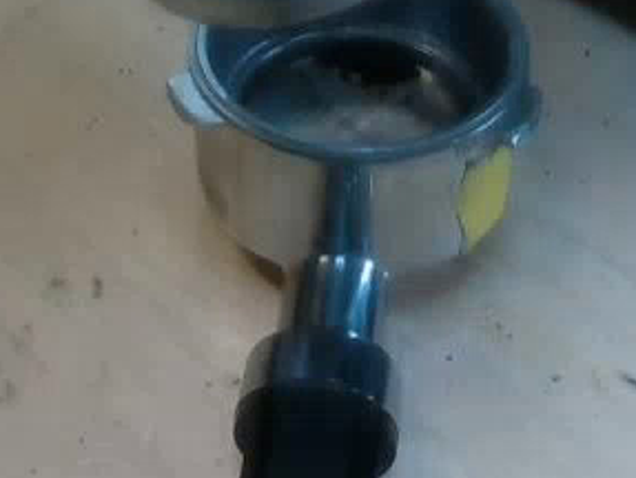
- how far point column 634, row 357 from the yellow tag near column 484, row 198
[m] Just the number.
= 0.042
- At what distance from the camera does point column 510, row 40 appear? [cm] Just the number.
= 23.8
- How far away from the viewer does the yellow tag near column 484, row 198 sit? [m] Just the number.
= 0.232
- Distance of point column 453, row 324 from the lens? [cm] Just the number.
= 24.7
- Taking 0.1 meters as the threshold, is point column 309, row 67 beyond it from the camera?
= yes
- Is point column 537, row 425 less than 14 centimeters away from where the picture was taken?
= no
